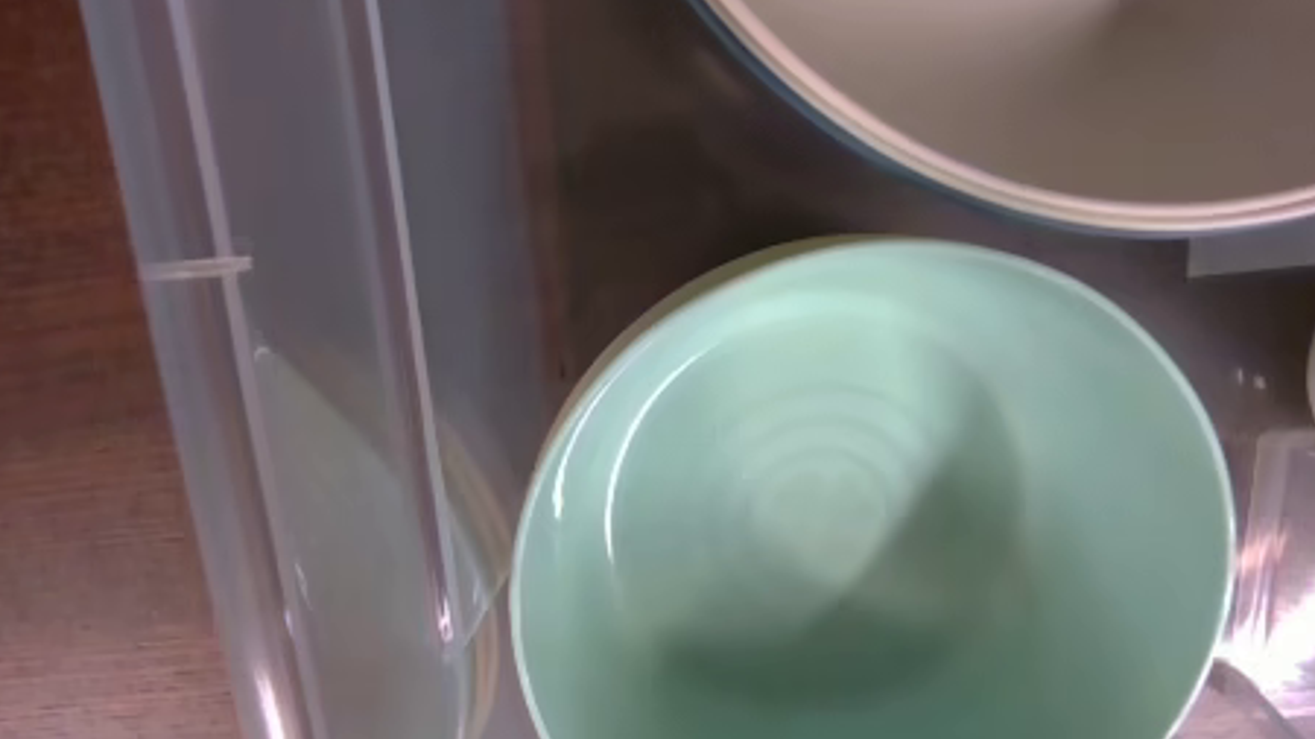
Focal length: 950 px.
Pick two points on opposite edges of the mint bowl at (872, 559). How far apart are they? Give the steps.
Real span ≈ 12.4 cm
Edge pixels: (521, 534), (1222, 600)
Span in pixels = √((1222 - 521)² + (600 - 534)²) = 704 px
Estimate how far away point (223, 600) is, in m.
0.23
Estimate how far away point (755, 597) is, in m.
0.21
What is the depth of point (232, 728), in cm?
23.8
